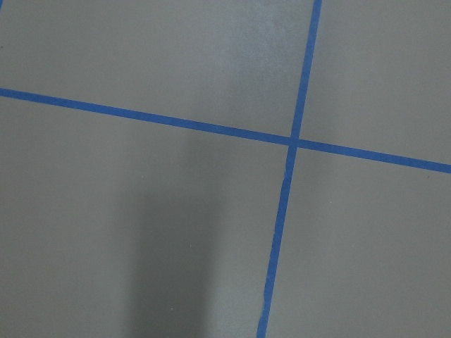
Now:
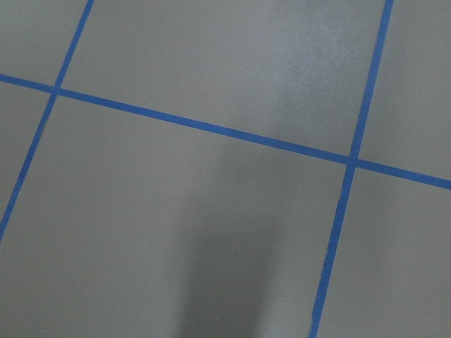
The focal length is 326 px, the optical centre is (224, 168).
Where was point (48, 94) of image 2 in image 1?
out of view
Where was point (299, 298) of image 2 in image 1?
[251, 280]
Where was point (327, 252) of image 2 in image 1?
[274, 233]
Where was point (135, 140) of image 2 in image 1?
[70, 136]
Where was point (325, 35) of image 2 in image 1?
[260, 14]
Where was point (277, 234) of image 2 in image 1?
[225, 220]
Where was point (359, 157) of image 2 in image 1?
[300, 137]
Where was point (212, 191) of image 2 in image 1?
[156, 183]
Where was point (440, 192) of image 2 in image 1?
[376, 166]
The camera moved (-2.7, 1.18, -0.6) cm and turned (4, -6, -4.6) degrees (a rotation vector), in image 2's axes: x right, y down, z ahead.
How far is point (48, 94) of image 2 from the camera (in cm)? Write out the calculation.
Match in image 1: out of view, so can't triangulate
Depth by eye ≈ 44.4 cm
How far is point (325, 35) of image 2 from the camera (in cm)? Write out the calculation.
Match in image 1: (260, 14)
Lens distortion: small
Corrected for the turn = (260, 14) rotated by (-4, 6, 4.6) degrees = (305, 43)
Shift in x = 305 - 325 = -20 px
Pixels from centre = 305 - 224 = 81 px
Depth = (focal length · move right - pixels from centre · move ahead) / shift = (326 · (-2.7) - 81 · (-0.6)) / (-20) = (-880.2 - (-48.6)) / (-20) = -831.6 / (-20) = 41.6 cm
